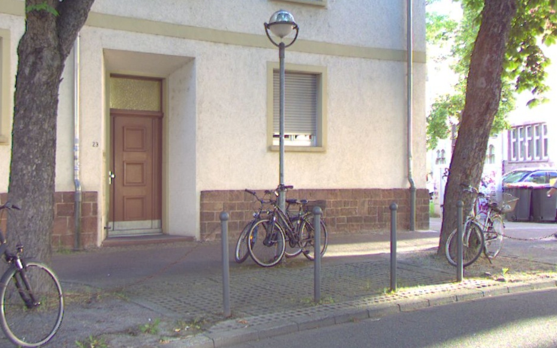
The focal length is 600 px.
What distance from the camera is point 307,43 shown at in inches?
504

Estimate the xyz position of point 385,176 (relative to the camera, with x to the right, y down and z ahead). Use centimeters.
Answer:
(234, 6, 1388)

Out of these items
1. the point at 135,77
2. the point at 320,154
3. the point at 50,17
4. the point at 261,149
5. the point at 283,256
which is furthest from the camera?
the point at 320,154

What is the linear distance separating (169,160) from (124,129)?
1.08m

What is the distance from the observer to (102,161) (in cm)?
1018

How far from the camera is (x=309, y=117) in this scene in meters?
13.0

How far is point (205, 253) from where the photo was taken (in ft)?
31.7

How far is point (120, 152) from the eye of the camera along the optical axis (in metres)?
11.2

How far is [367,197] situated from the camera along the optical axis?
13.6m

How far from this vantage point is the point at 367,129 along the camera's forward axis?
13.6 m

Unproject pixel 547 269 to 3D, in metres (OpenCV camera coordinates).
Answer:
(3.84, 1.32, 9.37)

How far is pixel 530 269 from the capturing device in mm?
9107

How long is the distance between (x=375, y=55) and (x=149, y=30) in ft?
17.8

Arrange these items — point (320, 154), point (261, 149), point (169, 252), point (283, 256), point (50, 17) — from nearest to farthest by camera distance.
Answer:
point (50, 17), point (283, 256), point (169, 252), point (261, 149), point (320, 154)

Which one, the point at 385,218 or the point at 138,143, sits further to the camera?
the point at 385,218

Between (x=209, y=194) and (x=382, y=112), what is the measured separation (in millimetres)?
4647

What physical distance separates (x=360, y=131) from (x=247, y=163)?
2.92 meters

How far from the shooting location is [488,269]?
894cm

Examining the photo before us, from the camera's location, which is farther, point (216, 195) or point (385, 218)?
point (385, 218)

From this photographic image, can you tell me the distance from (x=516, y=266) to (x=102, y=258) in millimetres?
6128

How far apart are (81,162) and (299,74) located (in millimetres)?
5196

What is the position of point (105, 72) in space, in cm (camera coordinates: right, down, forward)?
(-317, -178, 1056)

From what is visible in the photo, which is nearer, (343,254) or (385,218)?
(343,254)
